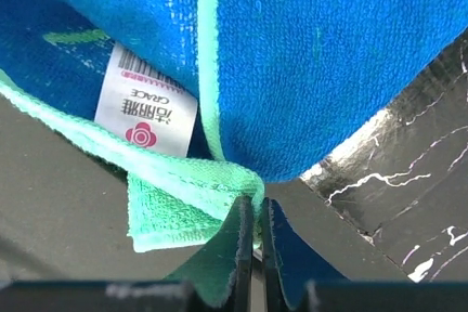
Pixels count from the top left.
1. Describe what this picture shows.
A gripper's dark fingers are at the light green edge of a blue terry cloth with a white tag, lying over a grey surface and a dark marble-patterned one.
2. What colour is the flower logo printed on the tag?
Pinkish red
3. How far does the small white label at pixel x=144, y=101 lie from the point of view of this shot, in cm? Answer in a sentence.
The small white label at pixel x=144, y=101 has a depth from the camera of 12.9 cm.
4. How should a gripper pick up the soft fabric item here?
Pinch a fold or edge, then lift
